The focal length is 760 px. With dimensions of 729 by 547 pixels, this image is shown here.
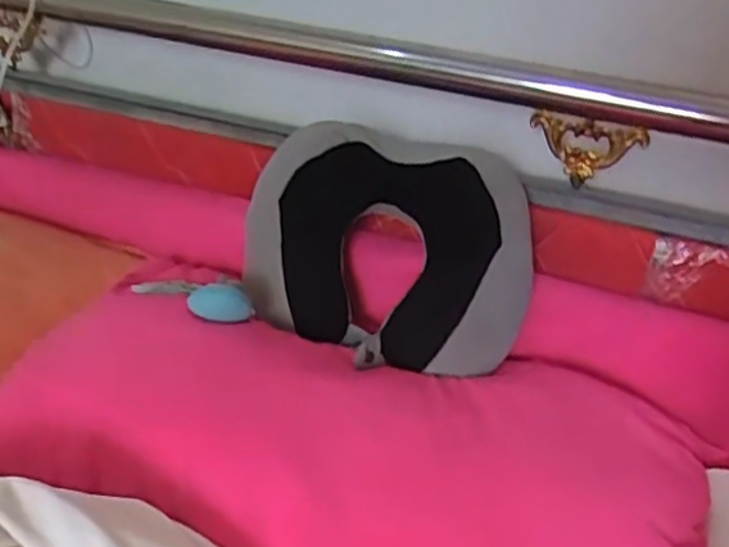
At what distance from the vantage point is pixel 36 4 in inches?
42.06

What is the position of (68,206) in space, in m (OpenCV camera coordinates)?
(-0.413, -0.094, 1.058)

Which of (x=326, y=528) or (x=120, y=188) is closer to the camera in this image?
(x=326, y=528)

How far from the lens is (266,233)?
85.2cm

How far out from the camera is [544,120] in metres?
0.808

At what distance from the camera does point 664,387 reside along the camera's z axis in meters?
0.787

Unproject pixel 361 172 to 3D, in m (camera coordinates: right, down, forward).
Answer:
(-0.004, -0.111, 0.831)

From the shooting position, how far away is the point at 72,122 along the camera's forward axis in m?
1.084

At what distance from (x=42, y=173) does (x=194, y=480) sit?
619 millimetres

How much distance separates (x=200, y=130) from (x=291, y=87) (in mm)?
134

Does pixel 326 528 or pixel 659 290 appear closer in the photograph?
pixel 326 528

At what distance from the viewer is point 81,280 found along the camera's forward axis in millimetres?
855

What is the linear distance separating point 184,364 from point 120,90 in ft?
2.349

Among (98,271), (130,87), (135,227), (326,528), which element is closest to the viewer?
(326,528)

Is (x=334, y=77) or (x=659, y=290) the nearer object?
(x=659, y=290)

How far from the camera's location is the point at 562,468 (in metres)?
0.660

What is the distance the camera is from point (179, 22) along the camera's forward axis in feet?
3.222

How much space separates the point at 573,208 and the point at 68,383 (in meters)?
0.528

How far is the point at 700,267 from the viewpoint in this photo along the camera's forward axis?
0.794m

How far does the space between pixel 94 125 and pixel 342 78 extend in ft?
1.230

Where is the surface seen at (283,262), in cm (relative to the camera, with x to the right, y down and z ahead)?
(-9.4, -1.3, 87.7)

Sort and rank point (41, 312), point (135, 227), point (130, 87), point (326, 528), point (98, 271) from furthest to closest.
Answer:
point (130, 87) → point (135, 227) → point (98, 271) → point (41, 312) → point (326, 528)

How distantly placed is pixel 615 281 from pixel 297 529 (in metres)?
0.440
